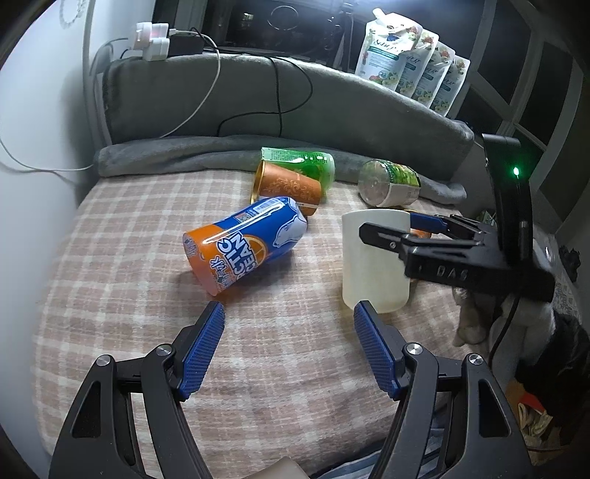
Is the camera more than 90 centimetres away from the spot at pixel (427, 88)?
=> No
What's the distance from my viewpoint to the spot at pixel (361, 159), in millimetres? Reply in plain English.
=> The estimated depth of the spot at pixel (361, 159) from the camera is 393 millimetres.
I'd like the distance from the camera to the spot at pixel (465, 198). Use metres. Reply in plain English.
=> The spot at pixel (465, 198) is at a depth of 0.451 metres.
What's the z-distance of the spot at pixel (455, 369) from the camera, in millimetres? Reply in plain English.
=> The spot at pixel (455, 369) is at a depth of 62 millimetres.
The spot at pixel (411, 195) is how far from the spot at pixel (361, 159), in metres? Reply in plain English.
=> Straight-line distance, the spot at pixel (361, 159) to the spot at pixel (411, 195): 0.114 metres.
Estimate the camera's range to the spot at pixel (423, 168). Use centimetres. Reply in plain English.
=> The spot at pixel (423, 168) is at a depth of 46.2 centimetres.
